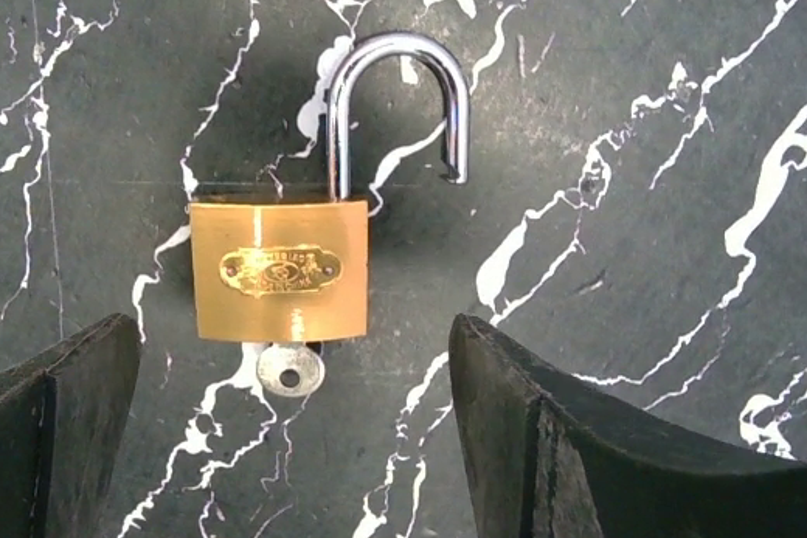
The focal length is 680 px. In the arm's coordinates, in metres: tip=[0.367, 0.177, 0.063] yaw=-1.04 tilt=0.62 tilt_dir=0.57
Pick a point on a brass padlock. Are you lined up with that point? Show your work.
Brass padlock: at (280, 251)
Going straight down, the gripper lands at: (296, 286)
Gap right in the picture ~ -0.004 m
Gap up in the picture ~ 0.009 m
Picture right, in the arm's axes = (cos(yaw), sin(yaw)) = (cos(-1.04), sin(-1.04)) = (0.506, -0.862)
Picture up, in the arm's axes = (-sin(yaw), cos(yaw)) = (0.862, 0.506)
Move = gap right * picture right + gap up * picture up = -0.004 * (0.506, -0.862) + 0.009 * (0.862, 0.506) = (0.006, 0.008) m
Goal = tip + move = (0.367, 0.177) + (0.006, 0.008) = (0.373, 0.185) m
Distance to move = sqrt(0.006**2 + 0.008**2) = 0.010 m
Lined up (within 0.02 m)? 0.010 < 0.02, so yes
